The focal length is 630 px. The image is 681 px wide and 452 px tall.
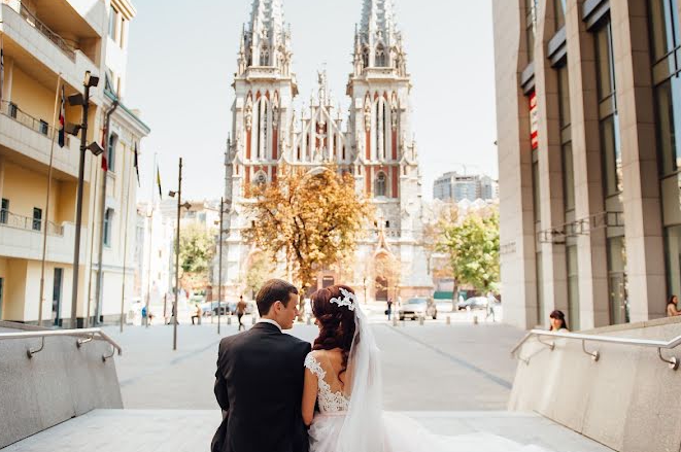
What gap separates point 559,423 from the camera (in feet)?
27.0

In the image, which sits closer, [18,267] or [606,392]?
[606,392]

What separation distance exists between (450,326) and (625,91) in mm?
20103

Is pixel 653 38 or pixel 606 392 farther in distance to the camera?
pixel 653 38

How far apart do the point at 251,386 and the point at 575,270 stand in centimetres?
2095

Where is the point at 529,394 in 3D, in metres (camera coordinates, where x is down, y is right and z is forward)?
(2.56, 2.86, 9.66)

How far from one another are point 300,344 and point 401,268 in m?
74.0

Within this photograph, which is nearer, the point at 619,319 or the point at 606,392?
the point at 606,392

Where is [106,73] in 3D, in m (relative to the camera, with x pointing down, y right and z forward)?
(-7.67, -11.76, 31.16)

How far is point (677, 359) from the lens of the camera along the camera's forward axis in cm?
589

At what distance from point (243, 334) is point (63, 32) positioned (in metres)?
25.8

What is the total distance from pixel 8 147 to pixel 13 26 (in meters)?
3.92

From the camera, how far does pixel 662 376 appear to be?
6.13m

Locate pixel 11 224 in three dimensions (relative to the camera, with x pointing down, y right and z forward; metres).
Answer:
(-0.04, -11.88, 22.61)

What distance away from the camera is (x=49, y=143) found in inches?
901

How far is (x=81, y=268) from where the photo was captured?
2889cm

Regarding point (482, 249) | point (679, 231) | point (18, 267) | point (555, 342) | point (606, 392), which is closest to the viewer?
point (606, 392)

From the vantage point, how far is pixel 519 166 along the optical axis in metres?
28.6

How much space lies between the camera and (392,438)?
517 centimetres

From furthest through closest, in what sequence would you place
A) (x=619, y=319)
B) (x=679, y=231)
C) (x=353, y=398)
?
1. (x=619, y=319)
2. (x=679, y=231)
3. (x=353, y=398)

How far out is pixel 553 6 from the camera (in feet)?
80.4

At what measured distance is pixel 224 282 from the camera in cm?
7987

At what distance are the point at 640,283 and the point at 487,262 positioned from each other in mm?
48624
